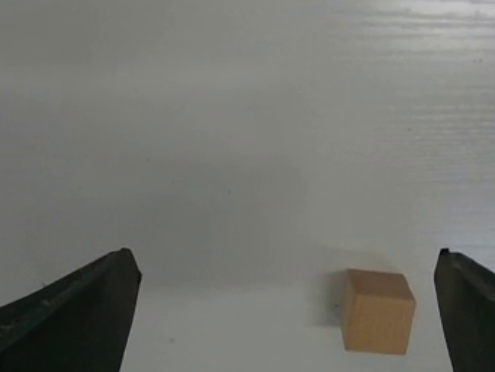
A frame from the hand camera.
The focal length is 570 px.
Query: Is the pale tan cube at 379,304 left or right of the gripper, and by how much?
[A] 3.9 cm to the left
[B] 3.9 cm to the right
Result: B
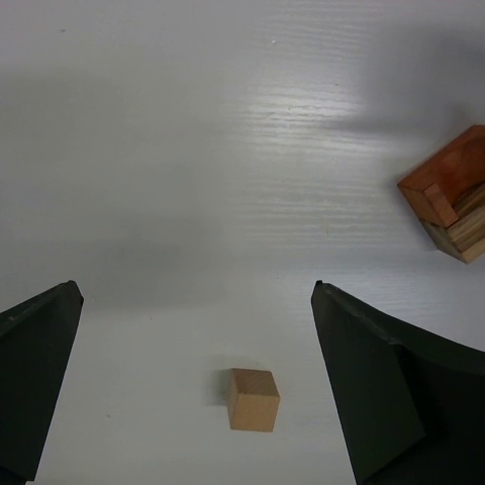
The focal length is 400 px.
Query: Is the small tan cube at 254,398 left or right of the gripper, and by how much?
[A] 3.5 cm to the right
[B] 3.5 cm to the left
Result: A
